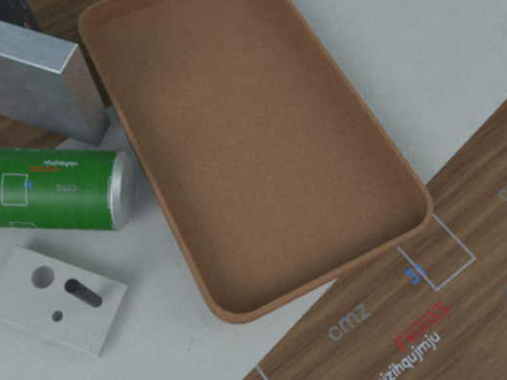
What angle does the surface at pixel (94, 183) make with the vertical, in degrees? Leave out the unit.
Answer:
78
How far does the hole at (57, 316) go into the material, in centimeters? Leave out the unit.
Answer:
0.8
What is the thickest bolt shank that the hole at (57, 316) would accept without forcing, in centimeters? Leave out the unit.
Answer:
0.7
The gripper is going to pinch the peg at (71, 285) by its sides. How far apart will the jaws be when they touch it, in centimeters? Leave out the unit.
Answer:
0.8
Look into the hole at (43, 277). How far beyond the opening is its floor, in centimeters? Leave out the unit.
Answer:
1.0
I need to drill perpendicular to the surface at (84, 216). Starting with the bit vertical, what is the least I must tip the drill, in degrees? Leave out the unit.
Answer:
61
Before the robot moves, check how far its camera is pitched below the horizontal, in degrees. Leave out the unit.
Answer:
68
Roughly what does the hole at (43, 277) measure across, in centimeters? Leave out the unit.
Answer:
1.5
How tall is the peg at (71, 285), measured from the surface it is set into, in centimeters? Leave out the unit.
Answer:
5.3
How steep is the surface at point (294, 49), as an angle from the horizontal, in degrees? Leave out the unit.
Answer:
0
